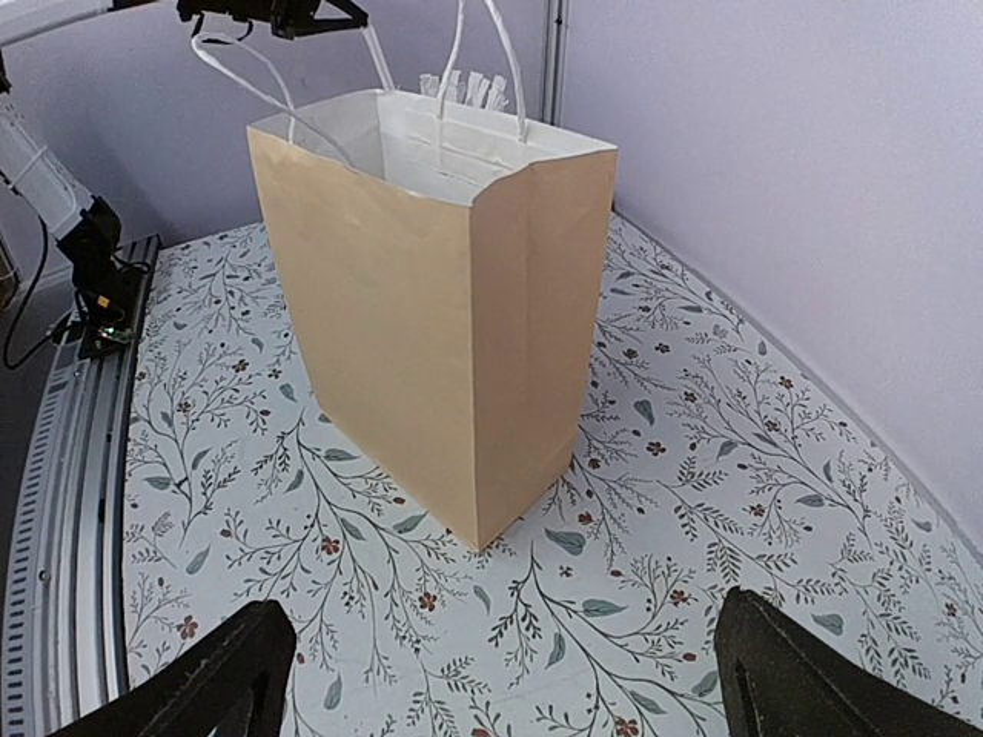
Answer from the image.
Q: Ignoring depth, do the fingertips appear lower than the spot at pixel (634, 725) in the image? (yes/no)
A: No.
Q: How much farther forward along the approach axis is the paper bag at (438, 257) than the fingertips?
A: 5.9 inches.
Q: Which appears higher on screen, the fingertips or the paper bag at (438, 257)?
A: The paper bag at (438, 257).
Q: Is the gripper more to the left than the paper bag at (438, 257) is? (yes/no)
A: No.
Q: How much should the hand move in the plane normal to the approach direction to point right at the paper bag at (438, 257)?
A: 0.9 inches left, 1.5 inches up.
